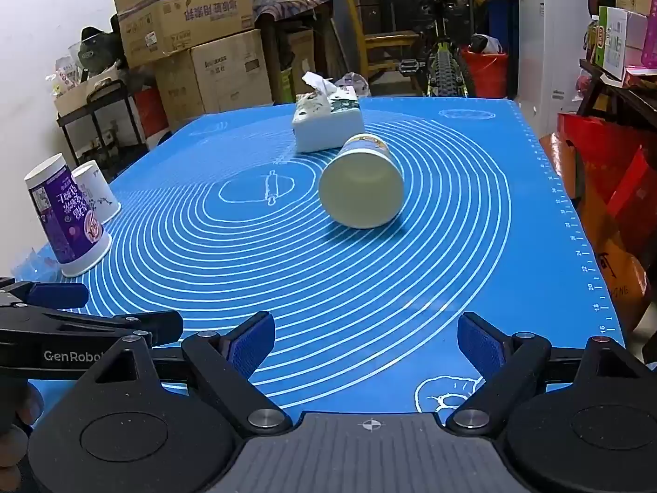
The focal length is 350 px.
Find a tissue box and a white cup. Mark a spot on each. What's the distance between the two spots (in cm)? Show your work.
Tissue box: at (321, 125), depth ≈ 42.5 cm
White cup: at (361, 188), depth ≈ 28.0 cm
Difference across the image ≈ 11.6 cm
Depth difference = 42.5 - 28.0 = 14.5 cm
Distance = √(difference across the image² + depth difference²) = √(11.6² + 14.5²) = 18.6 cm
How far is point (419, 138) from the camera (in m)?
0.452
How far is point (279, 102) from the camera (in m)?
1.453
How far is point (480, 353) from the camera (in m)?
0.114
